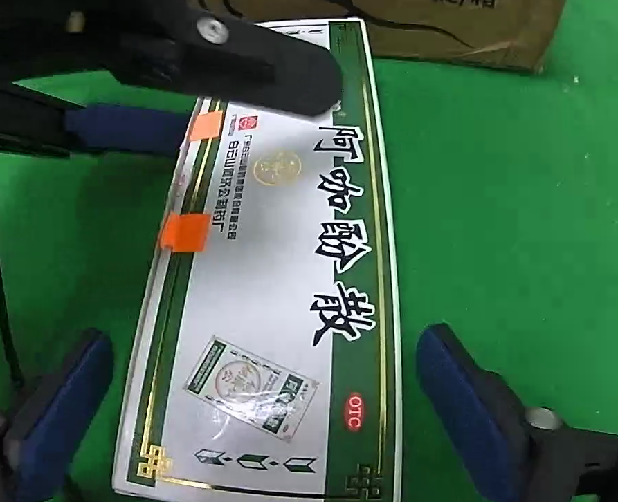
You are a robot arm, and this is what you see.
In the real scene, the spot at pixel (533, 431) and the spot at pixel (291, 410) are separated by 5 centimeters, point to point.
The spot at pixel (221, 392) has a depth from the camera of 9 centimeters.
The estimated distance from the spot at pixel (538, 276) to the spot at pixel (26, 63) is 16 centimeters.
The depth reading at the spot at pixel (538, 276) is 13 centimeters.
